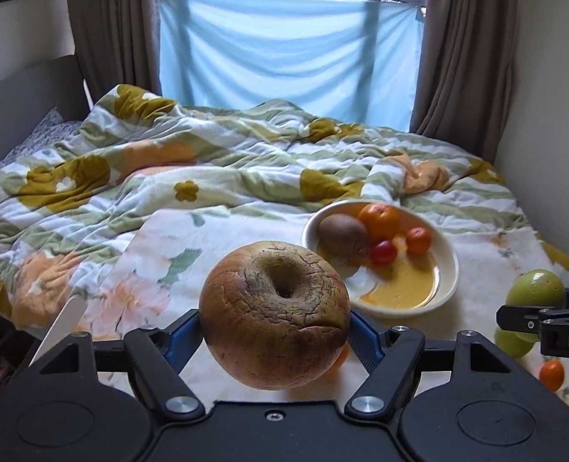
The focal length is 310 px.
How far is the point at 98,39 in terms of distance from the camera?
1.12 m

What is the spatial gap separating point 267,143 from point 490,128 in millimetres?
1052

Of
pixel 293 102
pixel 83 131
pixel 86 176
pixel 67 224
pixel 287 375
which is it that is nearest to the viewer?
pixel 287 375

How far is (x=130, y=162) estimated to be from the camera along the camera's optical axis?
85.9 cm

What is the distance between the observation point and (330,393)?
0.25 metres

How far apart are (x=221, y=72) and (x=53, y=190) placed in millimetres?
1019

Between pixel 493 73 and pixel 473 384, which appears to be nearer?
pixel 473 384

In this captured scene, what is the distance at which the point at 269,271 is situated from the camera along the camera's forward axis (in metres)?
0.12

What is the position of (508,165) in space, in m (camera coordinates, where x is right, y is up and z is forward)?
(0.987, 0.297, 1.110)

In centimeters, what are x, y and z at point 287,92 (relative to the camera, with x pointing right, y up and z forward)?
(1.6, 68.8, 145.9)

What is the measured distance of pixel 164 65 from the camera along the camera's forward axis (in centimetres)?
137.8

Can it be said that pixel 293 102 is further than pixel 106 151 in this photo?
Yes

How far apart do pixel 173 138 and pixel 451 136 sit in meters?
1.24

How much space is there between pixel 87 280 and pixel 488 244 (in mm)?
751

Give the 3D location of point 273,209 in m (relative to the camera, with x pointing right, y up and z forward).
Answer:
(-0.026, 0.052, 0.775)

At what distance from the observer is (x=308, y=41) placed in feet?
4.25

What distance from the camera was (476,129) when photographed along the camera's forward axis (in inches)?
49.63

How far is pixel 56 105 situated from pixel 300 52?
118.3 cm

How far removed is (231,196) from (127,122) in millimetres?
548

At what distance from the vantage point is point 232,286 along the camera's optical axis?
0.370 feet

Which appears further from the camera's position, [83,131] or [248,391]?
[83,131]

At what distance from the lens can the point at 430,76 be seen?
3.917 ft

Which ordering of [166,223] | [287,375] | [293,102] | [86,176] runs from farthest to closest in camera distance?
1. [293,102]
2. [86,176]
3. [166,223]
4. [287,375]
